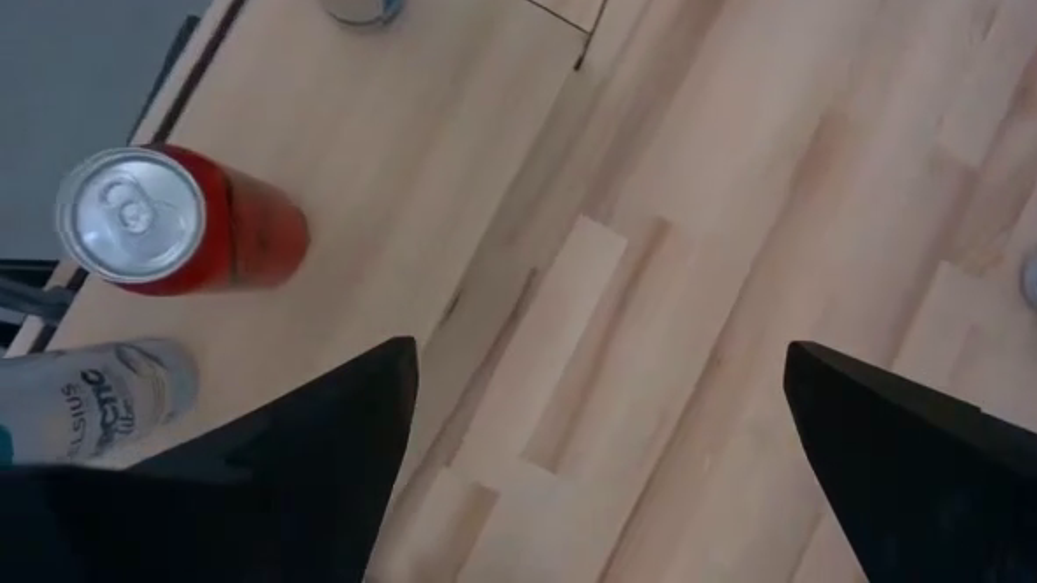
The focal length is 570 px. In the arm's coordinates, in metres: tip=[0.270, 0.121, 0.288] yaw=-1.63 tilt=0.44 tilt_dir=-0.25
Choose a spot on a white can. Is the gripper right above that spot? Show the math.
White can: at (97, 406)
Going straight down, the gripper lands at: (543, 335)
Gap right in the picture ≈ -0.208 m
Gap up in the picture ≈ -0.028 m
Picture right, in the arm's axes = (cos(yaw), sin(yaw)) = (cos(-1.63), sin(-1.63)) = (-0.059, -0.998)
Picture up, in the arm's axes = (-sin(yaw), cos(yaw)) = (0.998, -0.059)
Move = gap right × picture right + gap up × picture up = -0.208 × (-0.059, -0.998) + (-0.028) × (0.998, -0.059) = (-0.016, 0.209) m
New position = tip + move = (0.270, 0.121) + (-0.016, 0.209) = (0.254, 0.330) m
Distance to move = √((-0.016)² + 0.209²) = 0.210 m
Lined up (within 0.02 m)? 0.210 ≥ 0.02, so no
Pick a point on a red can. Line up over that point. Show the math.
Red can: at (178, 229)
Going straight down, the gripper lands at: (543, 335)
Gap right in the picture ≈ -0.155 m
Gap up in the picture ≈ 0.047 m
Picture right, in the arm's axes = (cos(yaw), sin(yaw)) = (cos(-1.63), sin(-1.63)) = (-0.059, -0.998)
Picture up, in the arm's axes = (-sin(yaw), cos(yaw)) = (0.998, -0.059)
Move = gap right × picture right + gap up × picture up = -0.155 × (-0.059, -0.998) + 0.047 × (0.998, -0.059) = (0.056, 0.152) m
New position = tip + move = (0.270, 0.121) + (0.056, 0.152) = (0.326, 0.273) m
Distance to move = √(0.056² + 0.152²) = 0.162 m
Lined up before moving (within 0.02 m)? 0.162 ≥ 0.02, so no
